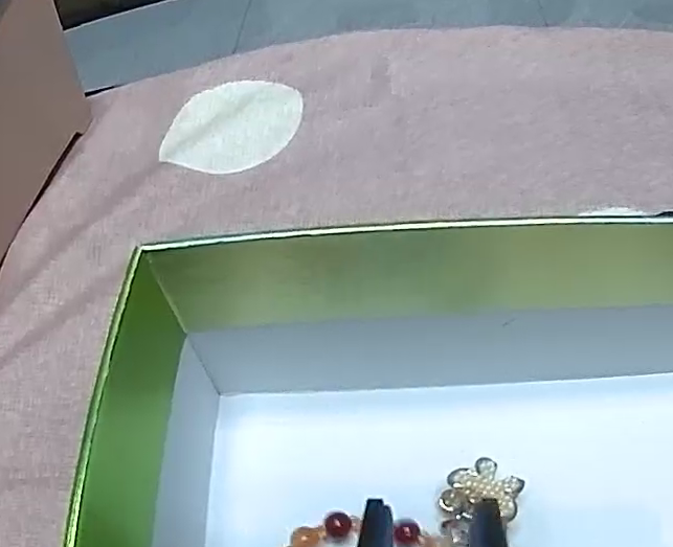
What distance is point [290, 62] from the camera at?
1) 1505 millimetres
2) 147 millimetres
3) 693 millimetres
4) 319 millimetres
4)
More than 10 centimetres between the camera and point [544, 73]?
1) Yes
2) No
1)
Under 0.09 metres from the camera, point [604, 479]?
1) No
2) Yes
1)
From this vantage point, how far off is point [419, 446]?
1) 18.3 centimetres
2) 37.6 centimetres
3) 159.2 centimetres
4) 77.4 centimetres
1)
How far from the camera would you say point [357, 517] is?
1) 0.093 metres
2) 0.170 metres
2)
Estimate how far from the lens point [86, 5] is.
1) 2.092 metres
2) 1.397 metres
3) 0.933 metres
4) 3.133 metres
2)
